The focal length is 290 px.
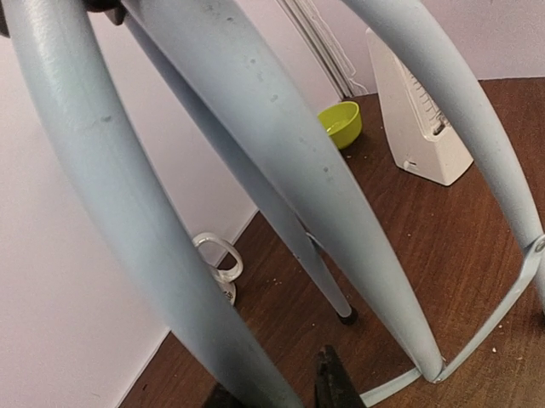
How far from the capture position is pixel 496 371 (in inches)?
6.36

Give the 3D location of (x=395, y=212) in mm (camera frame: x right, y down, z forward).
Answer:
(145, 1, 342)

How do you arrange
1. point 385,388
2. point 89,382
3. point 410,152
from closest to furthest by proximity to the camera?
point 385,388 < point 410,152 < point 89,382

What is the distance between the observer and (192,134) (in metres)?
0.474

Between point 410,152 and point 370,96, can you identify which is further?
point 370,96

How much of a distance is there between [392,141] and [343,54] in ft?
1.253

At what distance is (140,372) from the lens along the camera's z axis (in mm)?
410

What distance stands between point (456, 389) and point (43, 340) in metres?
0.557

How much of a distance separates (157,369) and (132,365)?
7.4 cm

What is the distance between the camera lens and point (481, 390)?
0.160 meters

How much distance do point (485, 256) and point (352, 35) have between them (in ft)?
1.821

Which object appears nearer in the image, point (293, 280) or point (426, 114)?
point (426, 114)

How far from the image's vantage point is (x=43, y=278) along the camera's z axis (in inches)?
13.15

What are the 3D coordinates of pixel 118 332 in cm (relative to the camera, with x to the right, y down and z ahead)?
(-27.7, 20.7, 41.1)

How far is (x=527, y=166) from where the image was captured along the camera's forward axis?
9.99 inches

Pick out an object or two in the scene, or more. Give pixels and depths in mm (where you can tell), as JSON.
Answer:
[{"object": "metronome", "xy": [417, 111], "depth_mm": 282}, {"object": "lime-green bowl", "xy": [342, 123]}]

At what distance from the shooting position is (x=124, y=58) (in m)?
0.381

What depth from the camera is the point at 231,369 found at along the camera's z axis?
6.5cm
